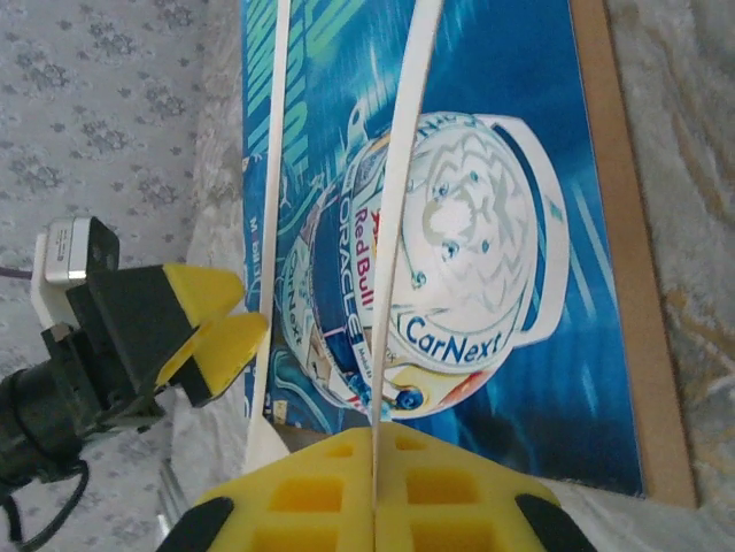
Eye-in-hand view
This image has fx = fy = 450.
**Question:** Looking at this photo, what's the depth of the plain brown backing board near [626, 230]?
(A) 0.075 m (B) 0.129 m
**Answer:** B

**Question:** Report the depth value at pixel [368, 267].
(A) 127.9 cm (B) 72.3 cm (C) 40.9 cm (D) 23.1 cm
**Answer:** D

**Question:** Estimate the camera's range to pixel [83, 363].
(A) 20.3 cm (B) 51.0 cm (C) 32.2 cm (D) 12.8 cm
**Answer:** A

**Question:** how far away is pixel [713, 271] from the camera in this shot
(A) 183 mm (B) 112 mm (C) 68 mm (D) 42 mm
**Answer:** B

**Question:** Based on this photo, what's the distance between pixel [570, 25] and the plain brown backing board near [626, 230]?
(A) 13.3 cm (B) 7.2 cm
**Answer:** B

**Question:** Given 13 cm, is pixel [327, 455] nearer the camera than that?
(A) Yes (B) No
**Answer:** A

